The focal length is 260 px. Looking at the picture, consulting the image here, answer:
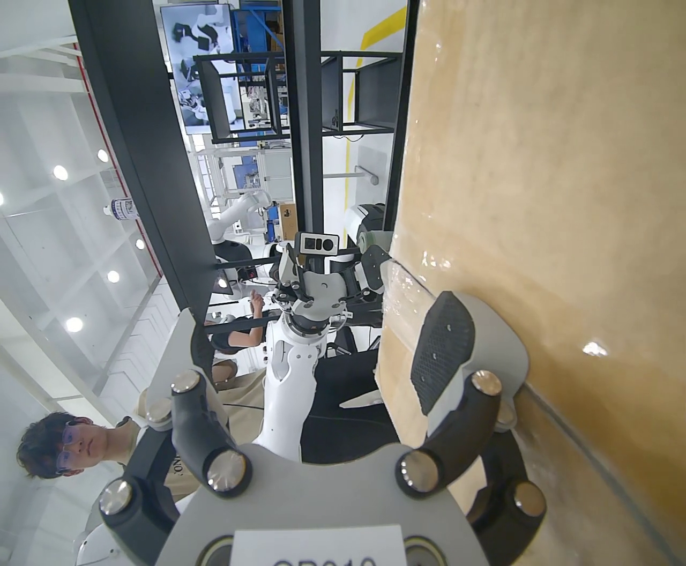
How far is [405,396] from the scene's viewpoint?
0.17 m

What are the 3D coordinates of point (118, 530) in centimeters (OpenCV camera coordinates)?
(-4.7, 5.3, 5.1)

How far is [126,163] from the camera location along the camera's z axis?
42.1 centimetres

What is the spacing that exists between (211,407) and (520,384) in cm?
9.1

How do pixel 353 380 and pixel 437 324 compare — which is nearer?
pixel 437 324

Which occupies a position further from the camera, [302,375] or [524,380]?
[302,375]

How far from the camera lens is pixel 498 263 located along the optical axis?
0.08m

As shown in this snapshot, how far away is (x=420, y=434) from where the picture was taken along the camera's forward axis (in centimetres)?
15.3

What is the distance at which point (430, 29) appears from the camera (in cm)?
8.8

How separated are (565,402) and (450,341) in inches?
1.38

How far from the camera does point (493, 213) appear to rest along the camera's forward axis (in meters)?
0.08

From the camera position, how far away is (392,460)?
0.06 meters

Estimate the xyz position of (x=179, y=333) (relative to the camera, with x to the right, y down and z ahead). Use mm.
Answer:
(-61, 19, 101)

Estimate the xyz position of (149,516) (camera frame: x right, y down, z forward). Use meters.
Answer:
(-0.042, 0.052, 0.055)

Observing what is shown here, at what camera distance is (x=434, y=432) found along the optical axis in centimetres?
6.4

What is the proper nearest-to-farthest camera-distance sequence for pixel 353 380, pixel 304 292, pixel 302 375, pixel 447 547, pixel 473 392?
pixel 447 547 < pixel 473 392 < pixel 304 292 < pixel 302 375 < pixel 353 380

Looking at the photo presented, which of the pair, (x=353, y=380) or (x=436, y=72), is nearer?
(x=436, y=72)

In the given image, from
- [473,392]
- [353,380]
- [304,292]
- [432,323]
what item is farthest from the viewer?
[353,380]

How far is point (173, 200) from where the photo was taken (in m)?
0.58

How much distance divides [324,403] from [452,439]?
84.6 cm

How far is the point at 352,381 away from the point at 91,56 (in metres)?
0.94

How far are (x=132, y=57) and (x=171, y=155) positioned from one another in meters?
0.19

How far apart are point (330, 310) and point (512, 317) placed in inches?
10.65
